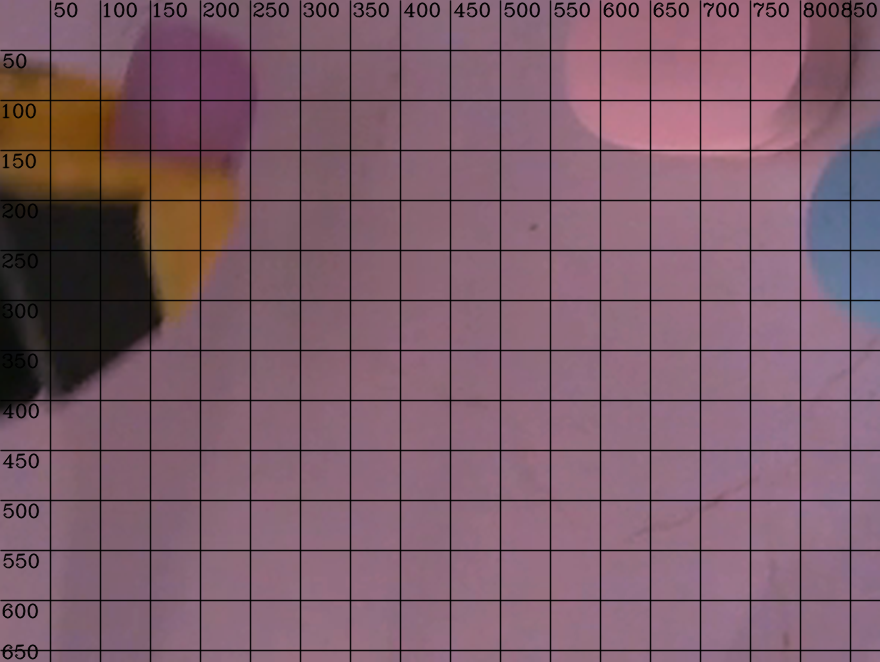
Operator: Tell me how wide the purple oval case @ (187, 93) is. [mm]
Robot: 34 mm
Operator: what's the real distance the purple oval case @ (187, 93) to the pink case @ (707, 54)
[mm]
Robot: 128 mm
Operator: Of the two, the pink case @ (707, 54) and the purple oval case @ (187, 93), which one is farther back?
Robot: The purple oval case
